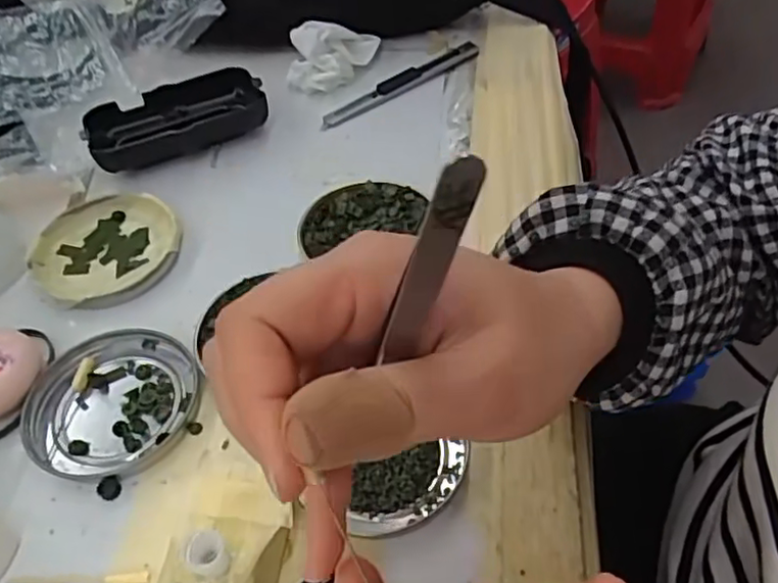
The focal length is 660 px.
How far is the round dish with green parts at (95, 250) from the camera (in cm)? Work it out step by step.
Edge pixels: (31, 250), (180, 250)
Physical size parallel to the image plane ≈ 8.5 cm
Apparent size = 180 - 31 = 149 px
Distance from the camera = focal length · physical size / apparent size = 660 · 8.5 / 149 = 37.7 cm
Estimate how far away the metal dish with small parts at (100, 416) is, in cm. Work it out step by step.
Edge pixels: (23, 405), (200, 405)
Physical size parallel to the image plane ≈ 8.5 cm
Apparent size = 200 - 23 = 177 px
Distance from the camera = focal length · physical size / apparent size = 660 · 8.5 / 177 = 31.7 cm
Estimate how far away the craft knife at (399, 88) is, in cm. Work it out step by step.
Edge pixels: (322, 121), (478, 47)
Physical size parallel to the image plane ≈ 11.9 cm
Apparent size = √((478 - 322)² + (121 - 47)²) = 173 px
Distance from the camera = focal length · physical size / apparent size = 660 · 11.9 / 173 = 45.4 cm
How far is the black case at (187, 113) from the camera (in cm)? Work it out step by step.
Edge pixels: (87, 148), (266, 95)
Physical size parallel to the image plane ≈ 12.0 cm
Apparent size = √((266 - 87)² + (148 - 95)²) = 187 px
Distance from the camera = focal length · physical size / apparent size = 660 · 12.0 / 187 = 42.4 cm
